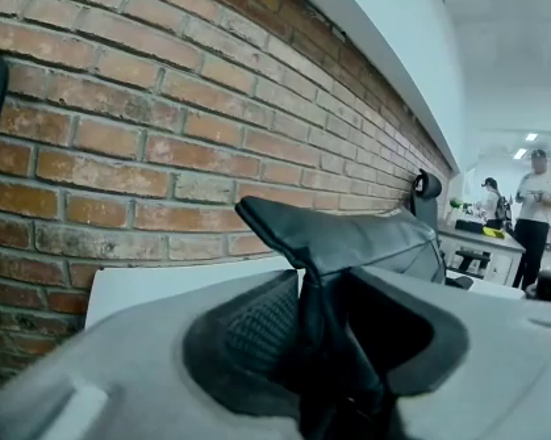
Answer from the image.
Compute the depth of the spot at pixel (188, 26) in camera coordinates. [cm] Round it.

About 26 cm.

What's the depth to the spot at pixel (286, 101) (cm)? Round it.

42 cm or so.

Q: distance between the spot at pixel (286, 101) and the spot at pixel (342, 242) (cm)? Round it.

That's roughly 42 cm.

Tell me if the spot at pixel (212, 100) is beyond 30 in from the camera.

No

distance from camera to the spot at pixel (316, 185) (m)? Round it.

0.55 m or so.

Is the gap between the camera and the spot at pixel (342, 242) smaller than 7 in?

Yes

